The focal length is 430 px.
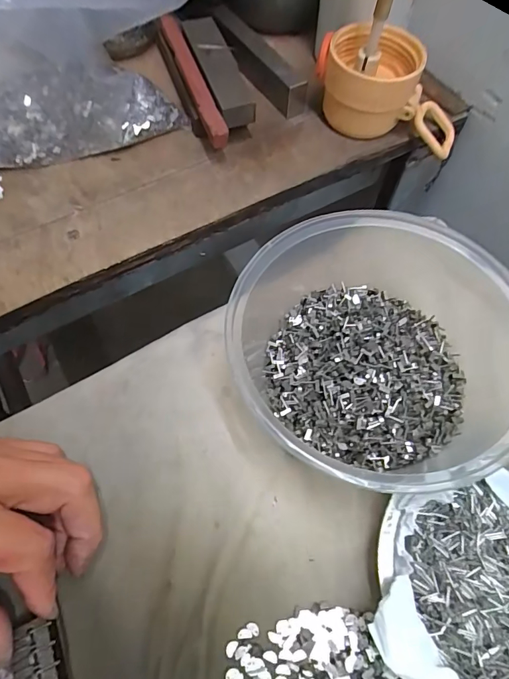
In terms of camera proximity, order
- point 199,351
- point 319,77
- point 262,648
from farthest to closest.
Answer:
point 319,77 → point 199,351 → point 262,648

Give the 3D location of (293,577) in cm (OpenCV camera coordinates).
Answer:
(1.9, 11.7, 21.1)

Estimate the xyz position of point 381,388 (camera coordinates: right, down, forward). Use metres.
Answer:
(0.065, 0.025, 0.221)

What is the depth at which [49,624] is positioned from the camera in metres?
0.19

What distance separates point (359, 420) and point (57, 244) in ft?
0.69

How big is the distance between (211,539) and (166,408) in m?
0.08

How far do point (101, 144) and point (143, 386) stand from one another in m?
0.17

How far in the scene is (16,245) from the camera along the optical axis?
0.27m

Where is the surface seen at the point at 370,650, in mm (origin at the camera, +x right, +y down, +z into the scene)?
(52, 140, 195)

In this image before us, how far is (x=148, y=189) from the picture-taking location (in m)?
0.29

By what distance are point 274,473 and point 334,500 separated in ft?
0.11

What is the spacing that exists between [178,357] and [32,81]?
9.20 inches

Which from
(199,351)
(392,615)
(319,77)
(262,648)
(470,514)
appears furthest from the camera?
(319,77)

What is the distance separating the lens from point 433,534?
0.725ft

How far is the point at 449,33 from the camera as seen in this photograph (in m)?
0.35

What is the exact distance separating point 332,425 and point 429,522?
0.07 metres

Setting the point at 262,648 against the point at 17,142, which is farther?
the point at 17,142

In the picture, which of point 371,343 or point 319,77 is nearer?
point 371,343

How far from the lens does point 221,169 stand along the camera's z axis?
0.30m

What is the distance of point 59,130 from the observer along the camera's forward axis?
0.30m

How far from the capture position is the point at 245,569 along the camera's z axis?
0.21 metres

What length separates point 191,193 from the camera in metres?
0.29

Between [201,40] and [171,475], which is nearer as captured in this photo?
[171,475]
